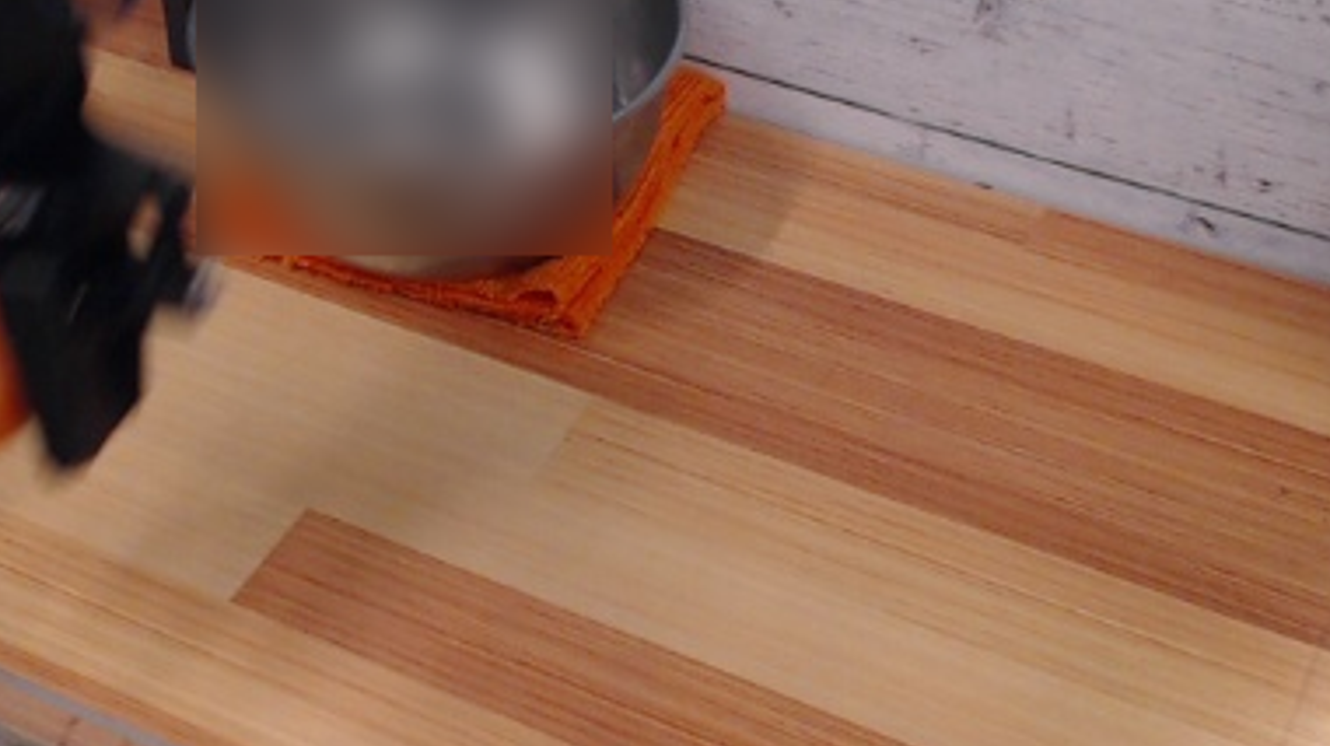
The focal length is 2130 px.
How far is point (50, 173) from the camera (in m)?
0.369
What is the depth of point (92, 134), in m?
0.378
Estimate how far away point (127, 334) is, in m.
0.409
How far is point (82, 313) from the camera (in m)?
0.380
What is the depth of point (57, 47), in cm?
39.0
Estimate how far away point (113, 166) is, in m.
0.370
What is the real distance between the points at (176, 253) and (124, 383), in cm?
4.9
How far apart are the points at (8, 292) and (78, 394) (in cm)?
2.4
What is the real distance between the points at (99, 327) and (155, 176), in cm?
3.5
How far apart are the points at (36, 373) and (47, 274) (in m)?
0.024
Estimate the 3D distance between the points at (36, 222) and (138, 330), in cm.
3.7
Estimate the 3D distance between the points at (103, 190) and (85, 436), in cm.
5.5
